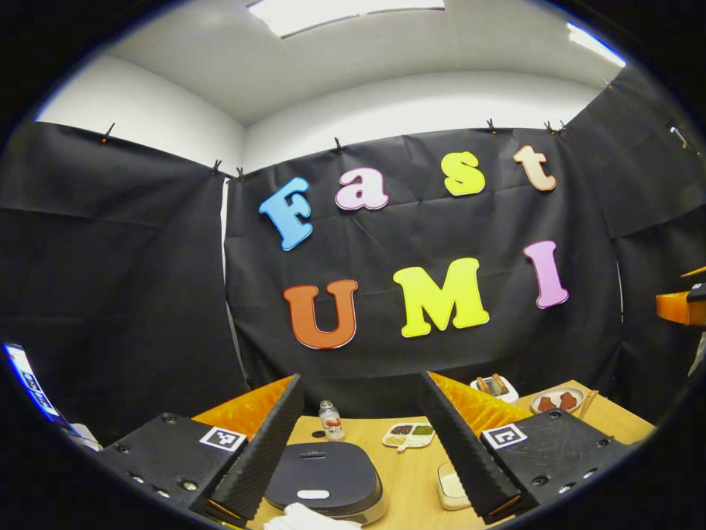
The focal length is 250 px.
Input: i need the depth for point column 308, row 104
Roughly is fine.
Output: Maybe 1.36 m.
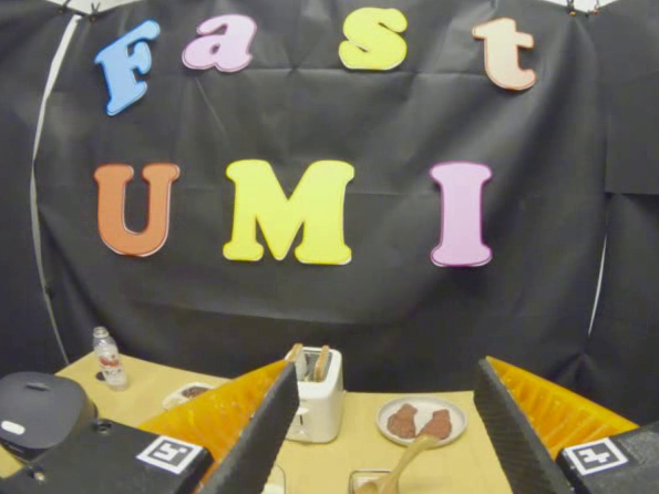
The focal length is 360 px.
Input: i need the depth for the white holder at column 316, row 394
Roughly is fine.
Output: Maybe 0.64 m.
